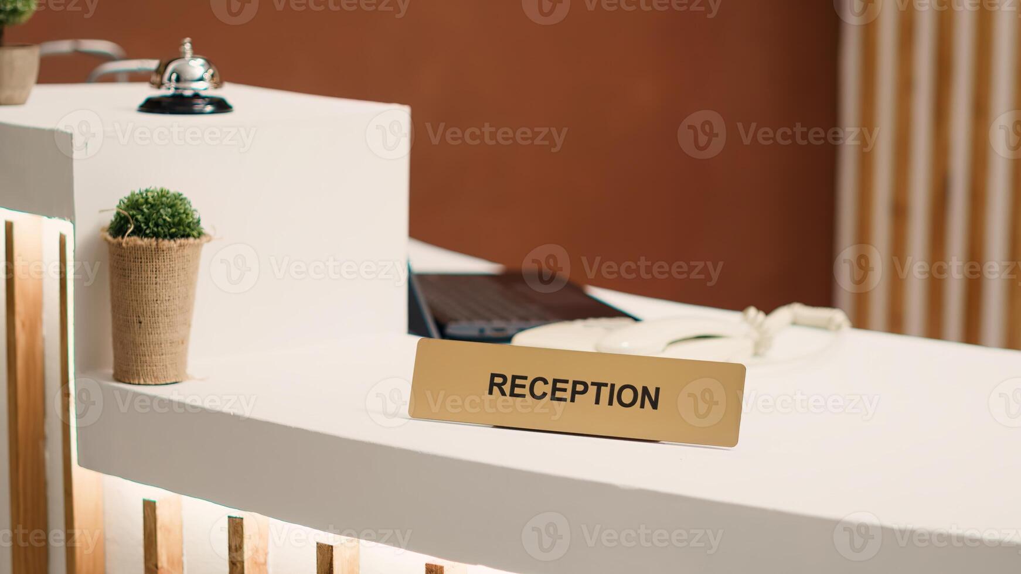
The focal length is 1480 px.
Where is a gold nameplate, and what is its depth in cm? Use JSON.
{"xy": [577, 390], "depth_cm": 111.2}
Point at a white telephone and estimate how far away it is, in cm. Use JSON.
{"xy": [682, 334], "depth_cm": 128.0}
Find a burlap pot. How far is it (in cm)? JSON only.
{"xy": [151, 306], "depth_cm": 118.7}
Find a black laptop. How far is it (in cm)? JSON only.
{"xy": [492, 306], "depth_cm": 154.7}
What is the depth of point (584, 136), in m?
2.839
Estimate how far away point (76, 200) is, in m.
1.204
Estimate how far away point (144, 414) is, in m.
1.181
